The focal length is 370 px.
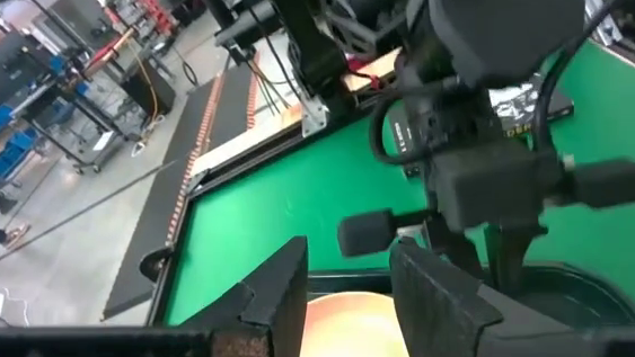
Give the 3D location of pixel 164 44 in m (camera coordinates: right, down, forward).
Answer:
(-2.345, -2.046, 5.587)

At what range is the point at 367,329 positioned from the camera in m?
0.373

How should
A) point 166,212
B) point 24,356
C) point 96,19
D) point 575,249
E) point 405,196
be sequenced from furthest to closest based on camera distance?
point 96,19, point 166,212, point 405,196, point 575,249, point 24,356

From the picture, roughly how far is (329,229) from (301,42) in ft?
0.945

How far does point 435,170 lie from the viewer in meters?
0.222

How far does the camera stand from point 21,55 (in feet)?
14.030

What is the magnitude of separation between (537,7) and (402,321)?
16.9cm

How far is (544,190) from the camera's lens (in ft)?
0.699

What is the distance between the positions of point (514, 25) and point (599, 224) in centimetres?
28.9

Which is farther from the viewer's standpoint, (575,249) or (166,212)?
(166,212)

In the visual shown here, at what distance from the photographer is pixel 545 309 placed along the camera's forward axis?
12.59 inches

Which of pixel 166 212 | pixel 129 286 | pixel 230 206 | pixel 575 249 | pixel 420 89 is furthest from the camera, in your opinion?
pixel 166 212

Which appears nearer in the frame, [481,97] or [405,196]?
[481,97]

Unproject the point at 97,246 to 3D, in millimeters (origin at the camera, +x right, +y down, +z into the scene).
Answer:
(-1991, 613, 3250)

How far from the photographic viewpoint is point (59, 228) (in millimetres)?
4074

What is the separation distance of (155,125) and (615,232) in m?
5.127

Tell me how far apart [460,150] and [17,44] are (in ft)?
18.313

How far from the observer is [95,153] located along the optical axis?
510.9 centimetres

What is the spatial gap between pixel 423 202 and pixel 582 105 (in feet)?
0.786

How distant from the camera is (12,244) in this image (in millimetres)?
4490

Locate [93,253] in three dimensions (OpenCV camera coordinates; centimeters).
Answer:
(-200.1, 67.5, 319.8)

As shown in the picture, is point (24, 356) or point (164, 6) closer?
point (24, 356)

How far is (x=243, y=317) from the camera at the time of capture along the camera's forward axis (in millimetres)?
60
